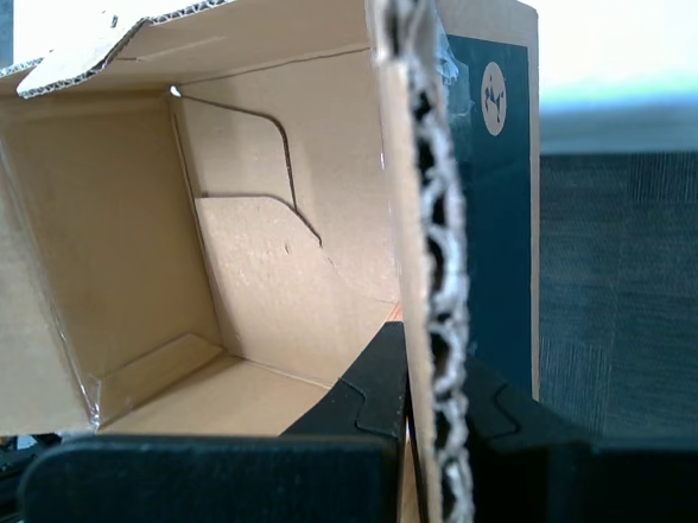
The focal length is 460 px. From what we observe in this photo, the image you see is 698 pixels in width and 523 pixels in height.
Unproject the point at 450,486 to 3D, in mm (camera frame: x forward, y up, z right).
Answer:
(64, -31, 14)

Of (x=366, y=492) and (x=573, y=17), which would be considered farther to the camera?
(x=573, y=17)

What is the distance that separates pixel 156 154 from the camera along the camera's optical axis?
281 millimetres

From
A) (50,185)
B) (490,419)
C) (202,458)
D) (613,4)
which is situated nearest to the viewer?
(202,458)

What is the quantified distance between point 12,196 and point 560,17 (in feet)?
0.901

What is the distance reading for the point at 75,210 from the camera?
0.249 m

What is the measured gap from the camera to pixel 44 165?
0.236 meters

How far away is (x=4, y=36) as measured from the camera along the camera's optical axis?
21.97 inches

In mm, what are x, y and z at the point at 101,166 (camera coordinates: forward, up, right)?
(258, 52, -136)

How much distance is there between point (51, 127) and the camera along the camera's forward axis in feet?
0.779

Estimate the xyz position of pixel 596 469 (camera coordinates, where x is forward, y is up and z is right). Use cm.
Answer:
(3.5, -1.6, 1.9)

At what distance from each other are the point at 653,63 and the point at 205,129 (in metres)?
0.230

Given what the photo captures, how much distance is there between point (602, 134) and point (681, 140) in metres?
0.032

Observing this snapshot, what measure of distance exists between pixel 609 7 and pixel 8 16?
63.3 cm

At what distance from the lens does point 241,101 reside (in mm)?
250

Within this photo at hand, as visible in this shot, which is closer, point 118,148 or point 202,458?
point 202,458

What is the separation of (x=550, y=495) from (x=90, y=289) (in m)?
0.271

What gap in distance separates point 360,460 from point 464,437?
32 mm

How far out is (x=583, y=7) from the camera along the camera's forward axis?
0.668 feet

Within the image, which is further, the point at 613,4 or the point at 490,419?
the point at 613,4

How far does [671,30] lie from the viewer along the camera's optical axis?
7.34 inches

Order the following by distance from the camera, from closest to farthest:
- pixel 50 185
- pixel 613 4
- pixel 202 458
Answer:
pixel 202 458 → pixel 613 4 → pixel 50 185

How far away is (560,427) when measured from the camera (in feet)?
0.195
